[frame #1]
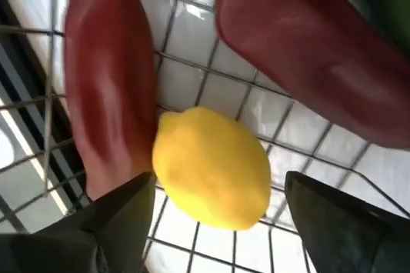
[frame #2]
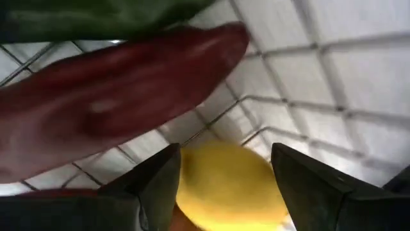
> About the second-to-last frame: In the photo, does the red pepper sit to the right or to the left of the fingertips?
left
